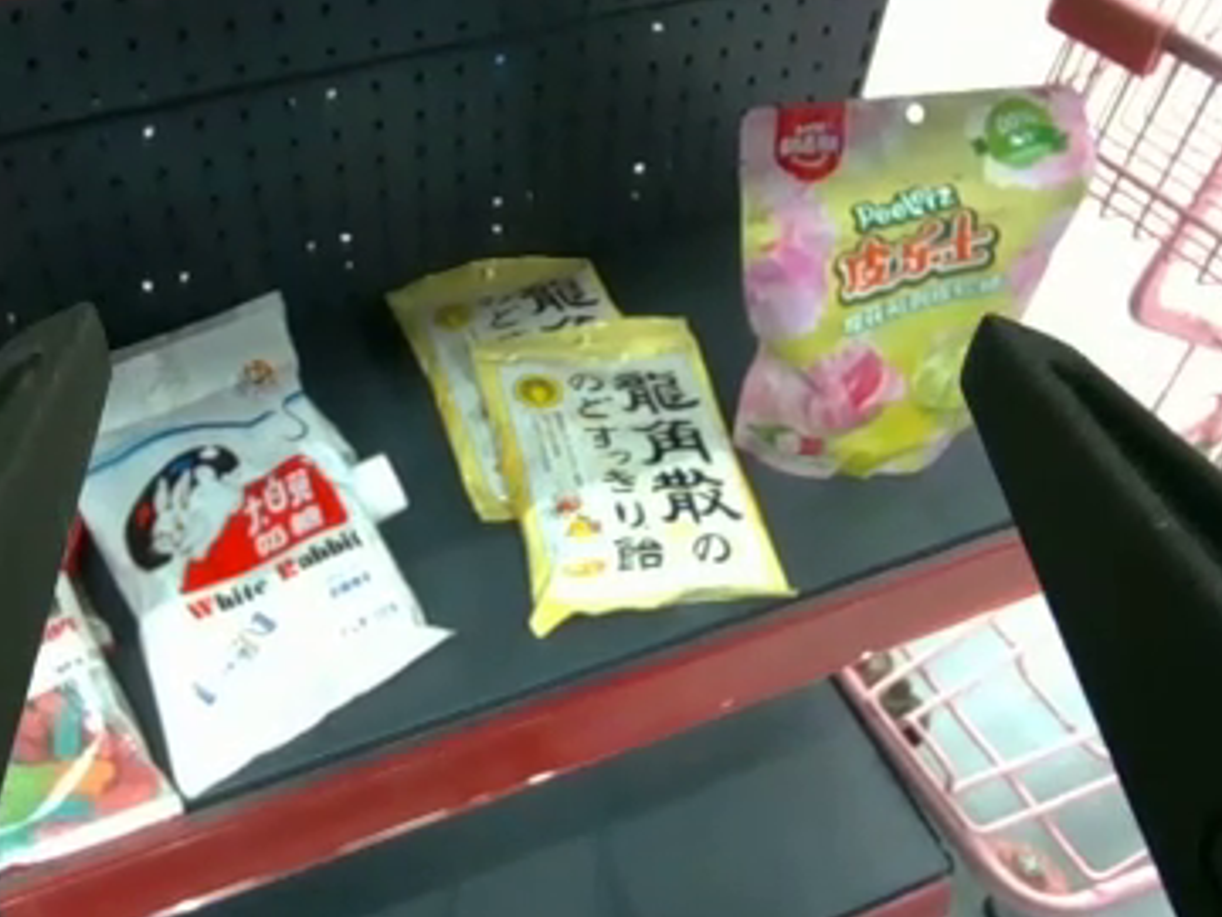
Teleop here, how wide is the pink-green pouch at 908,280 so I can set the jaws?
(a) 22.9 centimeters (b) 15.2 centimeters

b

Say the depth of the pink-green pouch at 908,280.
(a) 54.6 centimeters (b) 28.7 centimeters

a

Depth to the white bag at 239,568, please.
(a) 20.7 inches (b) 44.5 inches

a

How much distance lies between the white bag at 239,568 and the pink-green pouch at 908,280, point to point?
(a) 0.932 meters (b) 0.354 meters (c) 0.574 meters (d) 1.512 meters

b

